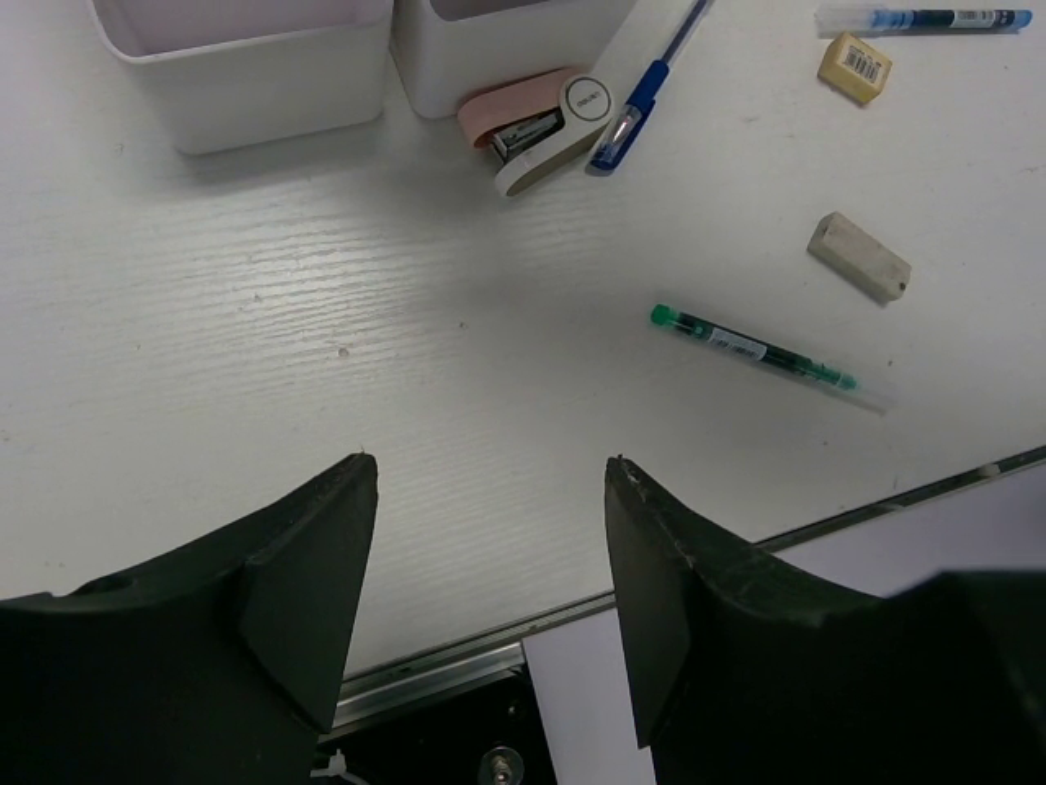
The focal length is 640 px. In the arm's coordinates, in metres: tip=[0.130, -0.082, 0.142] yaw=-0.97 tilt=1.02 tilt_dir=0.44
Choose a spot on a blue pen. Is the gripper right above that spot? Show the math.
Blue pen: pixel (646, 102)
Spot straight below the gripper: (421, 471)
Error right in the picture ≈ 0.104 m
Error up in the picture ≈ 0.178 m
Picture right, in the arm's axes = (cos(yaw), sin(yaw)) = (cos(-0.97), sin(-0.97)) = (0.565, -0.825)
Picture up, in the arm's axes = (-sin(yaw), cos(yaw)) = (0.825, 0.565)
Move = error right × picture right + error up × picture up = 0.104 × (0.565, -0.825) + 0.178 × (0.825, 0.565) = (0.206, 0.015) m
Goal = tip + move = (0.130, -0.082) + (0.206, 0.015) = (0.336, -0.067) m
Length of the move = √(0.206² + 0.015²) = 0.207 m
Lined up (within 0.02 m)? 0.207 ≥ 0.02, so no
